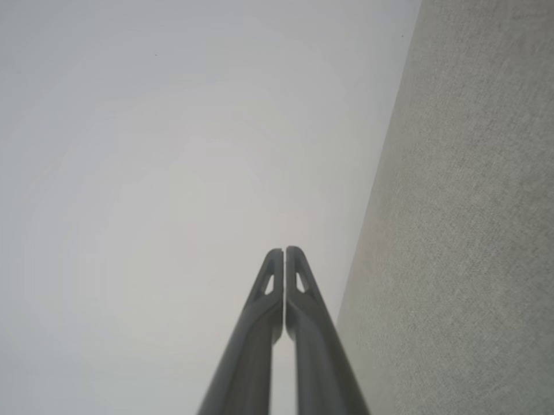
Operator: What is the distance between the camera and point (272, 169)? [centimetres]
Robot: Looks like 54.8 cm.
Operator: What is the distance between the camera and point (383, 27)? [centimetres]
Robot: Looks like 45.8 cm.
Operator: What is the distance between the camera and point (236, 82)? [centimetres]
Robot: Looks like 48.1 cm.
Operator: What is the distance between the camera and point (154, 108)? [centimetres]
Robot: Looks like 48.0 cm.
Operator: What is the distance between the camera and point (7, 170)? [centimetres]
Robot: Looks like 50.6 cm.
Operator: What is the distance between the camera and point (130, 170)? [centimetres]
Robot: Looks like 52.2 cm.
